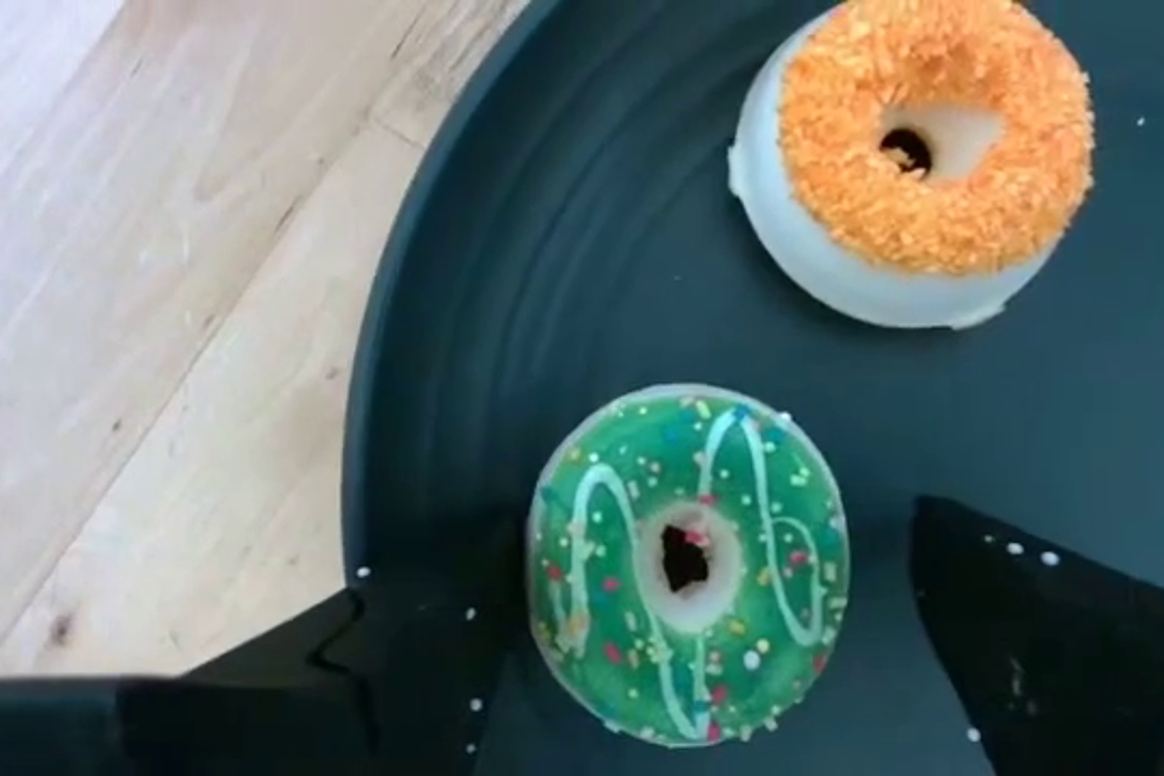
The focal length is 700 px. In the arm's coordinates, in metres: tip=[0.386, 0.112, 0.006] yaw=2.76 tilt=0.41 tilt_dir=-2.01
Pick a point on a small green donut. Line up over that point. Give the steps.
Small green donut: pixel (684, 565)
Going straight down, the gripper lands at: (708, 516)
Offset right in the picture ≈ -0.004 m
Offset up in the picture ≈ -0.005 m
Picture right, in the arm's axes = (cos(yaw), sin(yaw)) = (cos(2.76), sin(2.76)) = (-0.928, 0.372)
Picture up, in the arm's axes = (-sin(yaw), cos(yaw)) = (-0.372, -0.928)
Move = offset right × picture right + offset up × picture up = -0.004 × (-0.928, 0.372) + (-0.005) × (-0.372, -0.928) = (0.006, 0.003) m
Target = tip + move = (0.386, 0.112) + (0.006, 0.003) = (0.392, 0.115) m
Distance to move = √(0.006² + 0.003²) = 0.007 m
Already lined up (within 0.02 m)? 0.007 < 0.02, so yes
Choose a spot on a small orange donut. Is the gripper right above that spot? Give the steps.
Small orange donut: pixel (912, 158)
Going straight down, the gripper lands at: (708, 516)
Offset right in the picture ≈ 0.029 m
Offset up in the picture ≈ 0.052 m
Picture right, in the arm's axes = (cos(yaw), sin(yaw)) = (cos(2.76), sin(2.76)) = (-0.928, 0.372)
Picture up, in the arm's axes = (-sin(yaw), cos(yaw)) = (-0.372, -0.928)
Move = offset right × picture right + offset up × picture up = 0.029 × (-0.928, 0.372) + 0.052 × (-0.372, -0.928) = (-0.046, -0.037) m
Target = tip + move = (0.386, 0.112) + (-0.046, -0.037) = (0.340, 0.075) m
Distance to move = √((-0.046)² + (-0.037)²) = 0.059 m
Lined up (within 0.02 m)? 0.059 ≥ 0.02, so no
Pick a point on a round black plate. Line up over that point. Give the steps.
Round black plate: pixel (488, 257)
Going straight down, the gripper lands at: (708, 516)
Offset right in the picture ≈ -0.033 m
Offset up in the picture ≈ 0.039 m
Picture right, in the arm's axes = (cos(yaw), sin(yaw)) = (cos(2.76), sin(2.76)) = (-0.928, 0.372)
Picture up, in the arm's axes = (-sin(yaw), cos(yaw)) = (-0.372, -0.928)
Move = offset right × picture right + offset up × picture up = -0.033 × (-0.928, 0.372) + 0.039 × (-0.372, -0.928) = (0.016, -0.048) m
Target = tip + move = (0.386, 0.112) + (0.016, -0.048) = (0.402, 0.064) m
Distance to move = √(0.016² + (-0.048)²) = 0.051 m
Already lined up (within 0.02 m)? 0.051 ≥ 0.02, so no
